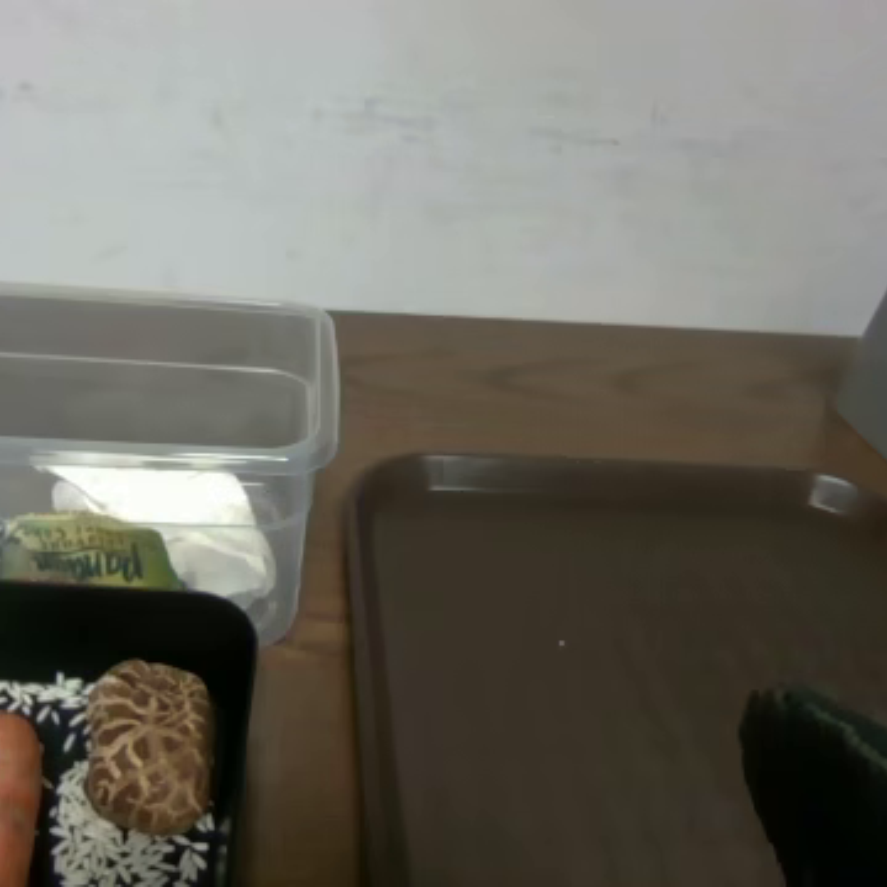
How much more must the gripper move forward for its fingers to be level with the yellow-green snack wrapper? -> roughly 6.4 inches
Does reaching the yellow-green snack wrapper mean moving the hand left or right? -> left
